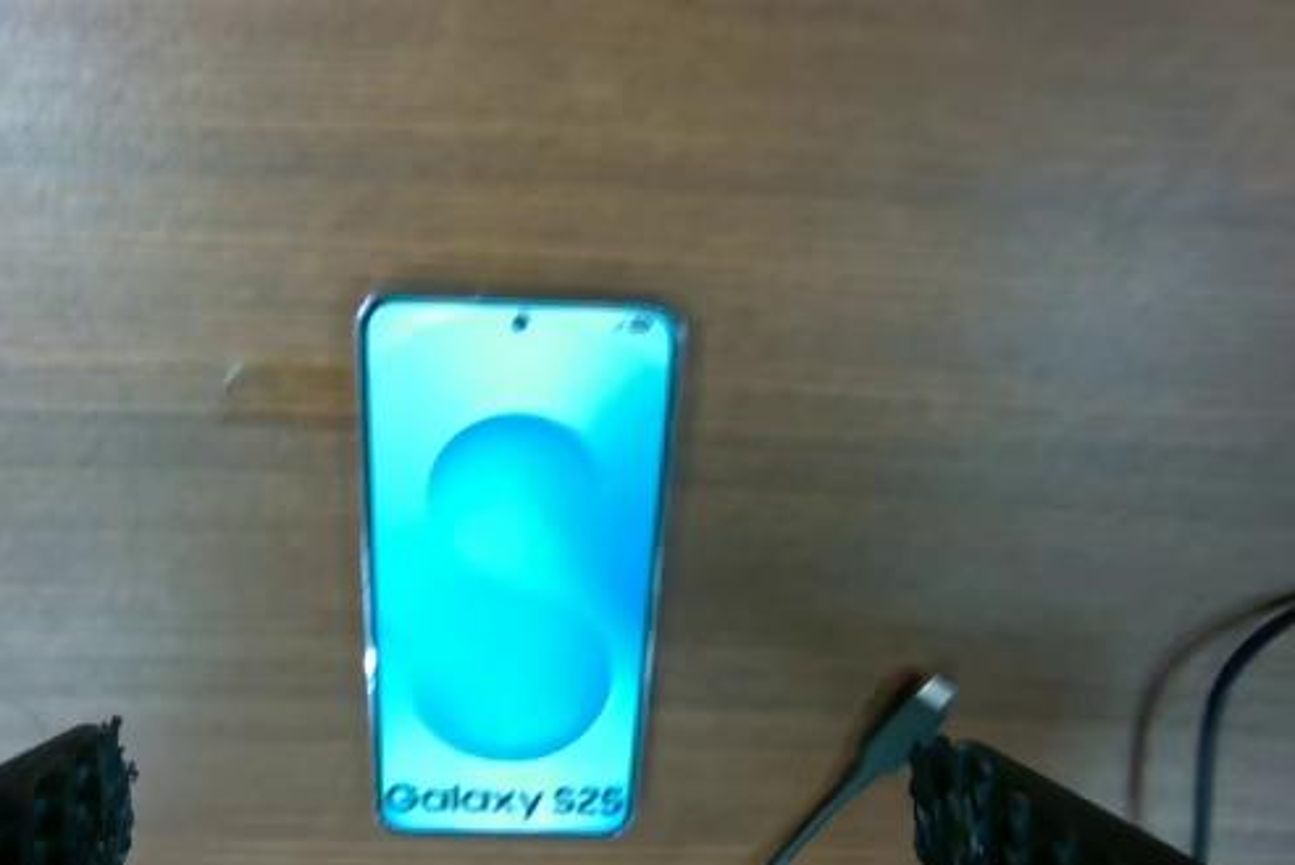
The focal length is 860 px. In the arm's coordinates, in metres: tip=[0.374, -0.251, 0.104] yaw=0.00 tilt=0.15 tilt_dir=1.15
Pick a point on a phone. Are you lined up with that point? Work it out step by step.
Phone: at (518, 390)
Where the gripper would land: (508, 475)
Gap right in the image ≈ 0.003 m
Gap up in the image ≈ 0.020 m
Image right, in the arm's axes = (cos(yaw), sin(yaw)) = (cos(0.00), sin(0.00)) = (1.000, 0.000)
Image up, in the arm's axes = (-sin(yaw), cos(yaw)) = (0.000, 1.000)
Move = gap right × image right + gap up × image up = 0.003 × (1.000, 0.000) + 0.020 × (0.000, 1.000) = (0.003, 0.020) m
New position = tip + move = (0.374, -0.251) + (0.003, 0.020) = (0.377, -0.231) m
Length of the move = √(0.003² + 0.020²) = 0.02022 m
Lined up (within 0.02 m)? 0.02022 ≥ 0.02, so no
